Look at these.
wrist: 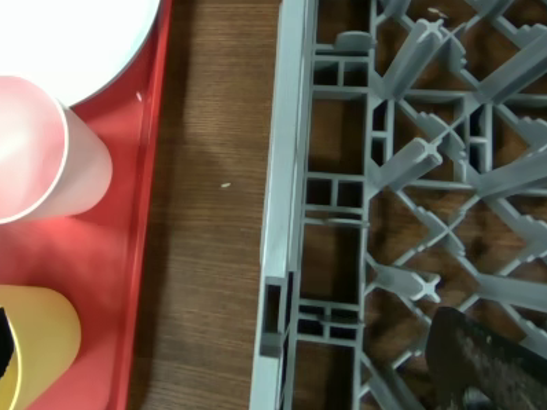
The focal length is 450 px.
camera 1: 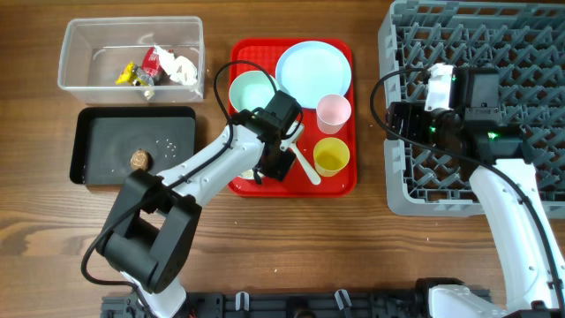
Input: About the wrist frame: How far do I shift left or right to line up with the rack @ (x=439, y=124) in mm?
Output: right: 118 millimeters
